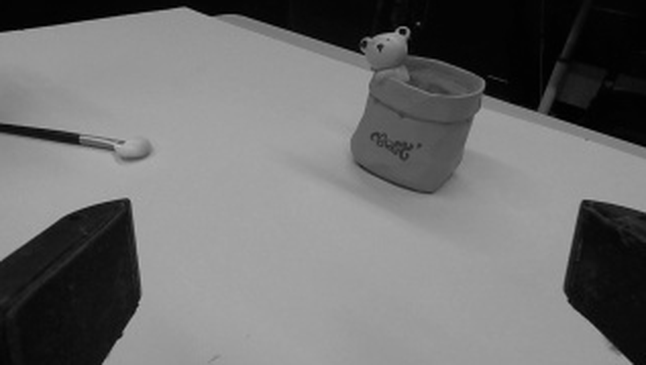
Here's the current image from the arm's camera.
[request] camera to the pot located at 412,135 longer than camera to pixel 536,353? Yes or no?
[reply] yes
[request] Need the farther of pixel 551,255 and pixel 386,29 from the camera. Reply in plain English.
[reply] Pixel 386,29, by depth.
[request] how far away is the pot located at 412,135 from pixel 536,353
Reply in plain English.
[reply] Roughly 15.0 centimeters in a straight line.
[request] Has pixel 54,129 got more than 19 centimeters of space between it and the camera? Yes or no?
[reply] yes
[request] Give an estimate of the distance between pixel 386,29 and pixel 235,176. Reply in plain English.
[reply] It's about 177.2 centimeters.
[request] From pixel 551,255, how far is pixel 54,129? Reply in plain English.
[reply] It's about 38.1 centimeters.
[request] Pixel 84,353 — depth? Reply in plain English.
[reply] About 6.8 centimeters from the camera.
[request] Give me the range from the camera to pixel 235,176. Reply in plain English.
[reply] Somewhere near 32.2 centimeters.
